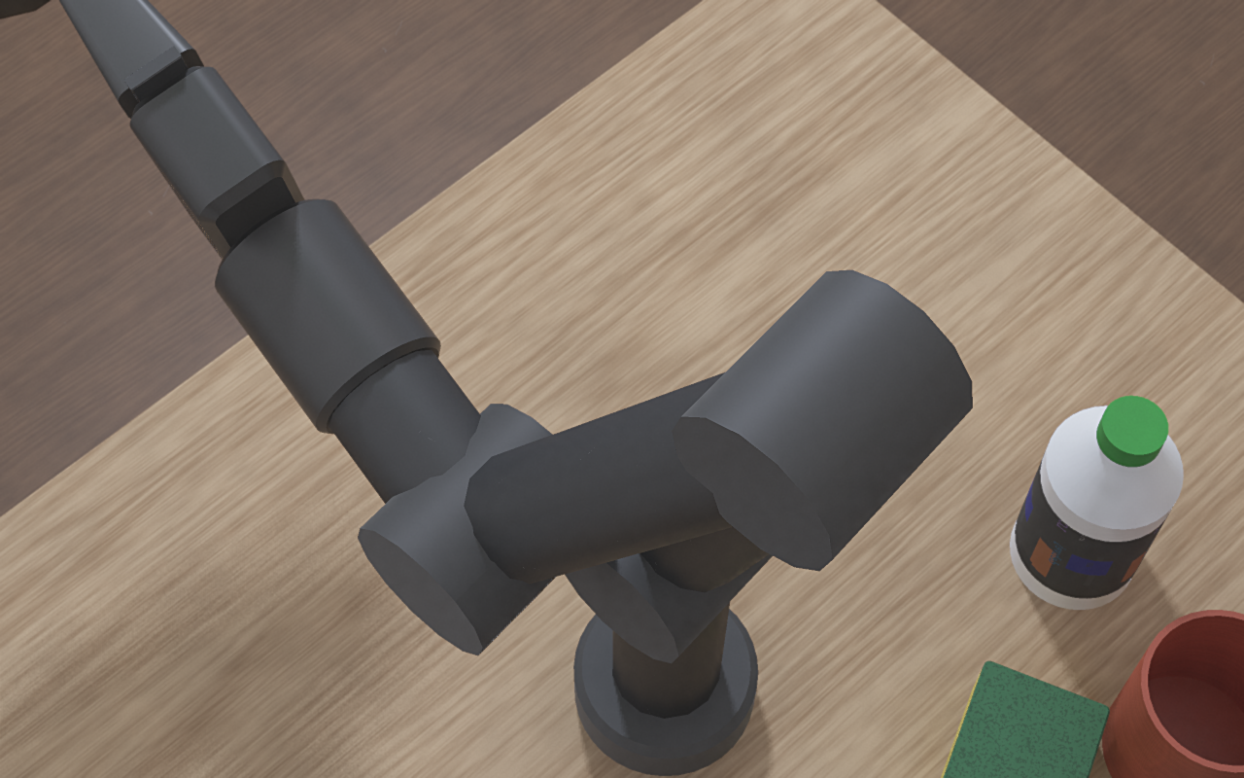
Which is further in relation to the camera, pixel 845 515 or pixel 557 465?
pixel 557 465

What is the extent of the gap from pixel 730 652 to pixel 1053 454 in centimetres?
18.0

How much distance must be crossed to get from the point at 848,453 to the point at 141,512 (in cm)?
53.0

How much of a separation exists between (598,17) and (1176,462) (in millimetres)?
1246

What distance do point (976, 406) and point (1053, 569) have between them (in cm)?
11.8

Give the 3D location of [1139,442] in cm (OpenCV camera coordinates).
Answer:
(23.2, 2.4, 93.2)

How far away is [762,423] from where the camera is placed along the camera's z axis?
64.4 cm

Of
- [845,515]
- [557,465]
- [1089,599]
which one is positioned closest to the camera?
[845,515]

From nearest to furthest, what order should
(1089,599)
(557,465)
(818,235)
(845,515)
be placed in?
(845,515)
(557,465)
(1089,599)
(818,235)

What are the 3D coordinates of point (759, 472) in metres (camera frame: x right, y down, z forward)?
(0.043, 0.026, 0.652)

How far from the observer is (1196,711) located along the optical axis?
3.340 ft

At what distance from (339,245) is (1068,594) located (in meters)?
0.42

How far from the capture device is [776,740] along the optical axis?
1.01 metres

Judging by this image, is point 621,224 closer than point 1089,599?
No

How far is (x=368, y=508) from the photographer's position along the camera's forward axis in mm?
1071

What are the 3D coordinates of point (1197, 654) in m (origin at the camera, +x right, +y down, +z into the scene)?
(0.277, 0.128, 1.000)

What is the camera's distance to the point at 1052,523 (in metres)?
0.99

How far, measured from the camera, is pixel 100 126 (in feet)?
6.70

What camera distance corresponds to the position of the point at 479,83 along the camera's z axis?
207.0 centimetres

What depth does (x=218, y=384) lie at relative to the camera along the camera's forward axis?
1104 mm

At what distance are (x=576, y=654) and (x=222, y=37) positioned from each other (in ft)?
4.12

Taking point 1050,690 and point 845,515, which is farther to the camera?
point 1050,690

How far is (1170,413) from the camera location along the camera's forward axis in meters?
1.10
